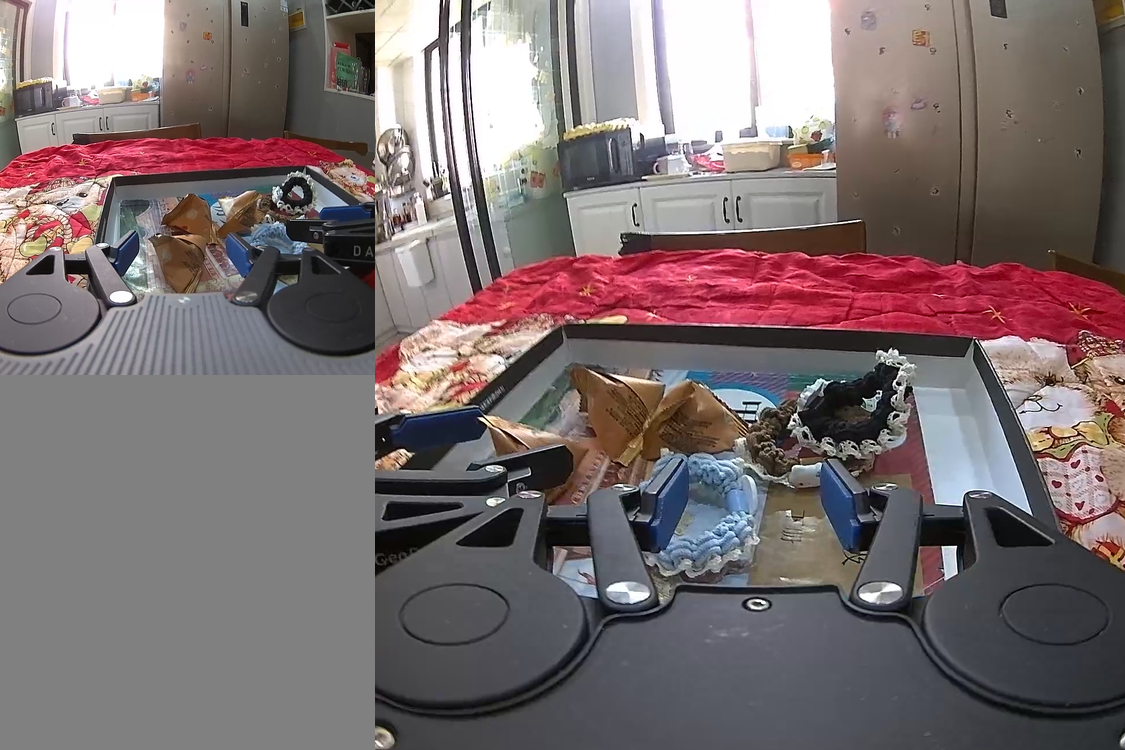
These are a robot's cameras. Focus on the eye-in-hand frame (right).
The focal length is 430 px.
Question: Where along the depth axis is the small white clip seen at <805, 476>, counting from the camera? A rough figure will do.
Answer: 0.20 m from the camera.

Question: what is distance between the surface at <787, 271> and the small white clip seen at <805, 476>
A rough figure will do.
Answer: They're about 0.36 m apart.

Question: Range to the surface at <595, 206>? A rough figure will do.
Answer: The surface at <595, 206> sits about 1.90 m away.

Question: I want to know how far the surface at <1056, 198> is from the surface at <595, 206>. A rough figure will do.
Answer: About 1.97 m.

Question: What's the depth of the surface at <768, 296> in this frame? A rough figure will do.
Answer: I'd say 0.44 m.

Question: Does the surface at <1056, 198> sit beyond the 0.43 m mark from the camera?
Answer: yes

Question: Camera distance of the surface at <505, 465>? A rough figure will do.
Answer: Close to 0.15 m.

